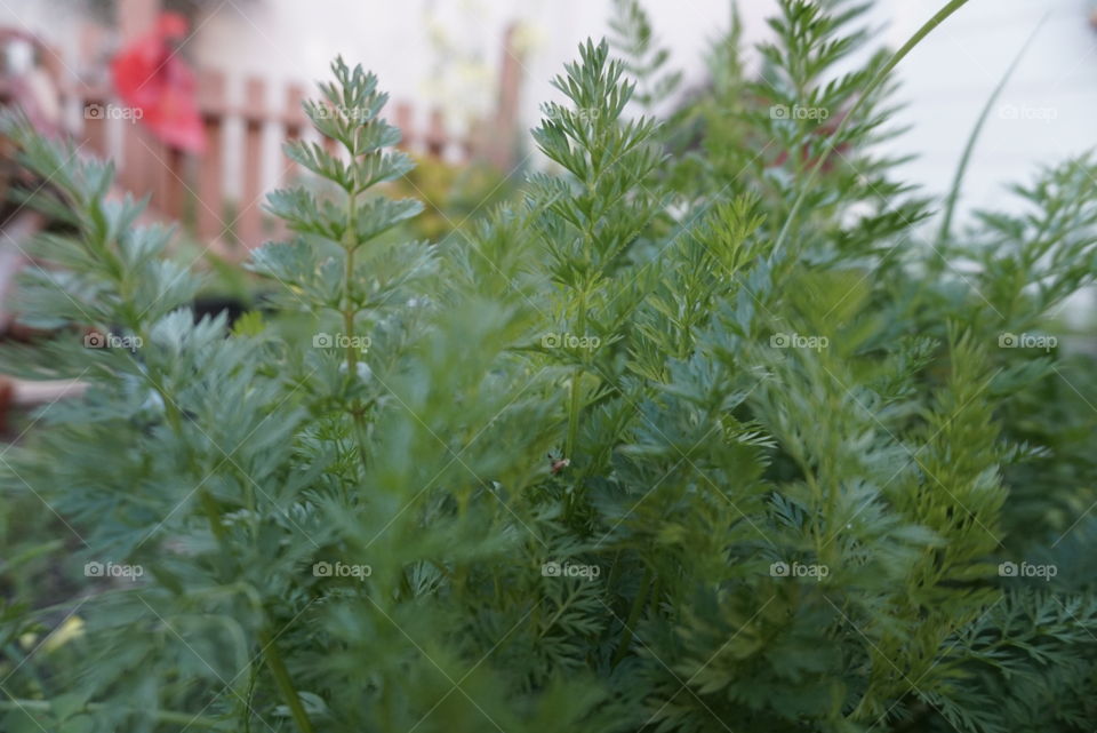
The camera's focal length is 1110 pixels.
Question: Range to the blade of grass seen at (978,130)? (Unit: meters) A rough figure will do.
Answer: 0.56

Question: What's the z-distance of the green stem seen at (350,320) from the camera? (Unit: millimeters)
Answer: 427

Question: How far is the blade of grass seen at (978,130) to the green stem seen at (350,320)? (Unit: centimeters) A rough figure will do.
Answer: 34

